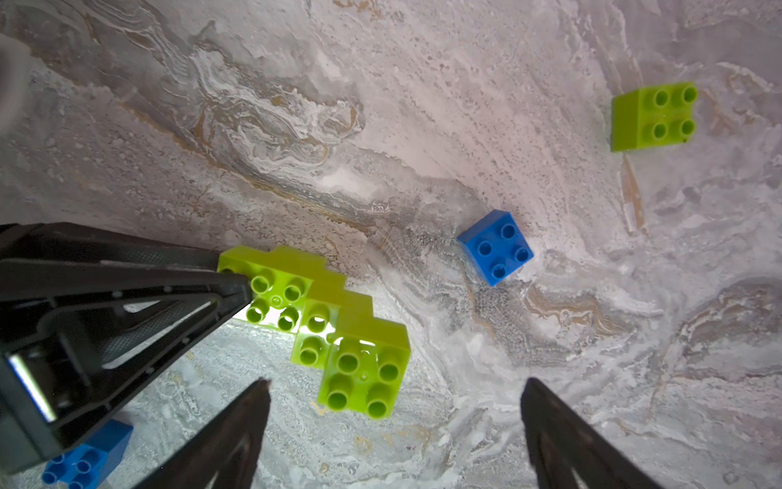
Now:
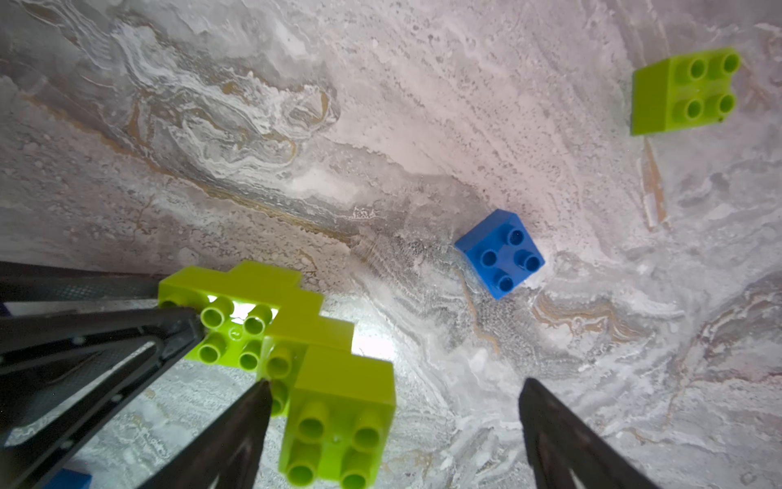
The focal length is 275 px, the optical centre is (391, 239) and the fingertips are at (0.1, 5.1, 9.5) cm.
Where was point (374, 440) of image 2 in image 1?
[394, 375]
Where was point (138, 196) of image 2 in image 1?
[197, 185]
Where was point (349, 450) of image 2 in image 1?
[374, 385]
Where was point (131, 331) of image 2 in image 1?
[202, 287]
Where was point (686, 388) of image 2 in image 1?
[667, 384]
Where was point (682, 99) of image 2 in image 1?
[650, 122]
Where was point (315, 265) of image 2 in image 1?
[337, 250]
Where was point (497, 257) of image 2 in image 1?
[492, 248]
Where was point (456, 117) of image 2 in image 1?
[461, 131]
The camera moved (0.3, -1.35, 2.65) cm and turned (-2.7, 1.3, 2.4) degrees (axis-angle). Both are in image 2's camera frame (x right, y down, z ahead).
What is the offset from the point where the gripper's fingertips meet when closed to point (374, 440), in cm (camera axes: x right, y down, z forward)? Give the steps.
Match in image 1: (394, 375)
Lens distortion: small
Without the rotation = (394, 375) rotated by (2.7, -1.3, -2.4) degrees = (393, 359)
Parallax in y = 359 - 440 = -81 px
Pixels from centre = 359 - 239 = 120 px
Depth = (focal length * move down - pixels from centre * move ahead) / parallax = (275 * (-1.35) - 120 * 2.65) / (-81) = (-371.25 - 318) / (-81) = -689.25 / (-81) = 8.5 cm
Right of the camera ~ -0.5 cm
Down from the camera ~ 5.8 cm
Offset = (right, down, depth) - fingertips = (-0.5, 5.8, 8.5) - (0.1, 5.1, 9.5) = (-0.6, 0.7, -1.0) cm
Would the fingertips close on that exact spot? yes
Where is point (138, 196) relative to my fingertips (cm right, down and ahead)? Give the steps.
Match in image 1: (197, 185)
Lens distortion: small
Without the rotation = (197, 185) rotated by (2.7, -1.3, -2.4) degrees = (183, 179)
Parallax in x = 183 - 138 = 45 px
Pixels from centre = 183 - 391 = -208 px
Depth = (focal length * move right - pixels from centre * move ahead) / parallax = (275 * 0.3 - (-208) * 2.65) / 45 = (82.5 - (-551.2)) / 45 = 633.7 / 45 = 14.1 cm
Right of the camera ~ -13.0 cm
Down from the camera ~ -2.0 cm
Offset = (right, down, depth) - fingertips = (-13.0, -2.0, 14.1) - (0.1, 5.1, 9.5) = (-13.1, -7.1, 4.6) cm
Would the fingertips close on that exact spot? no
